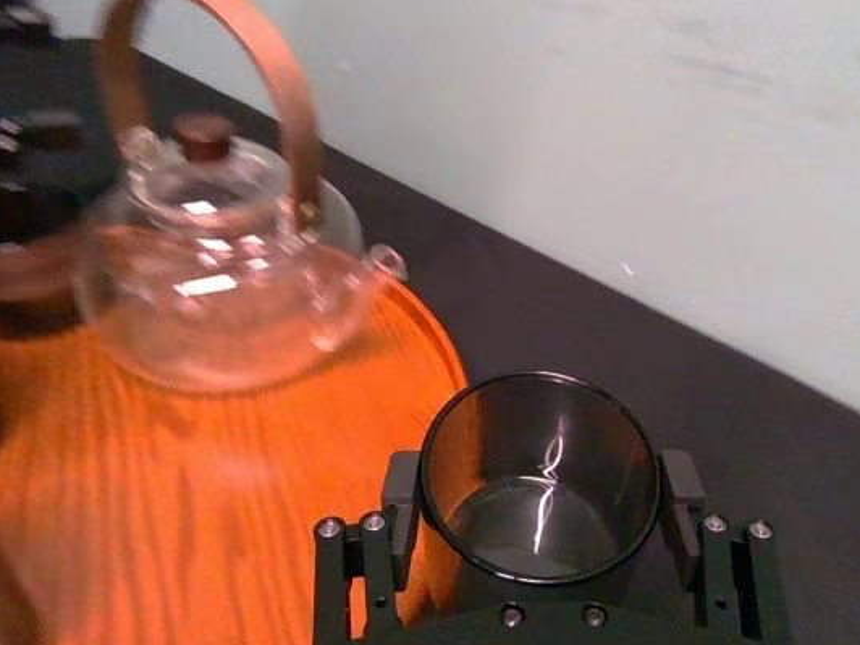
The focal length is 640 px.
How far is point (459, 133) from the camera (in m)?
0.493
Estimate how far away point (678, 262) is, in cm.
42.2
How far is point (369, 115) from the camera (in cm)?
54.7
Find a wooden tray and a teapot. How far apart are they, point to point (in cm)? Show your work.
Wooden tray: pixel (155, 510), depth: about 27.0 cm
Teapot: pixel (225, 275), depth: about 29.6 cm
Gap across the image: about 10.2 cm
Depth gap = 29.6 - 27.0 = 2.6 cm
Total distance = sqrt(gap across the image^2 + depth gap^2) = sqrt(10.2^2 + 2.6^2) = 10.5 cm
